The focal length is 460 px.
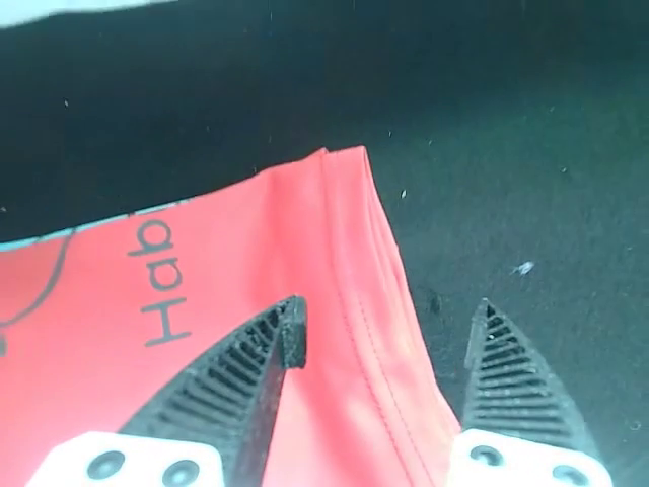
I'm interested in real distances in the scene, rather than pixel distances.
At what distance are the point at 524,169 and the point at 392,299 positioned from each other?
0.122m

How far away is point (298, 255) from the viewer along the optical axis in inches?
6.77

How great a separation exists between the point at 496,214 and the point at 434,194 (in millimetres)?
32

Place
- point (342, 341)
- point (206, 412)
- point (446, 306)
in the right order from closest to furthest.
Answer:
1. point (206, 412)
2. point (342, 341)
3. point (446, 306)

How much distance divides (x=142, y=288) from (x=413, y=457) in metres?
0.114

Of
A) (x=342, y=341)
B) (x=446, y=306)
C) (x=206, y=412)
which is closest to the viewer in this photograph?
(x=206, y=412)

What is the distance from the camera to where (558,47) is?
0.834ft

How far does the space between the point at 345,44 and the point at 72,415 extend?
21.2 cm

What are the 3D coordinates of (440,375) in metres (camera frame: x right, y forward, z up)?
(0.053, 0.201, -0.060)

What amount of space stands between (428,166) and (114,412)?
173 mm

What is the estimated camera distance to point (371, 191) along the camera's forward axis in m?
0.173

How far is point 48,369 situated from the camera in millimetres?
165

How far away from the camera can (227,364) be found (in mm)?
101

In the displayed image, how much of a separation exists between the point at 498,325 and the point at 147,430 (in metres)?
0.082

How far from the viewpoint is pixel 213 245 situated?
0.184 m

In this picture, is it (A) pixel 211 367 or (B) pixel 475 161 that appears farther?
(B) pixel 475 161

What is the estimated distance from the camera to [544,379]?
0.311ft

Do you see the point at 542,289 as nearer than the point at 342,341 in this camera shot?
No

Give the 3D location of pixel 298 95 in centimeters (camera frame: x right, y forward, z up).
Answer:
(-1.1, 23.8, 7.3)

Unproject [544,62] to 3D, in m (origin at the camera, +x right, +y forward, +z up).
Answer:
(0.122, 0.251, 0.095)

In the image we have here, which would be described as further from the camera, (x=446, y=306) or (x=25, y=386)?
(x=446, y=306)

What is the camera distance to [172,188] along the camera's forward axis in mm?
221

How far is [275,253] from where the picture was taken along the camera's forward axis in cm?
17.9
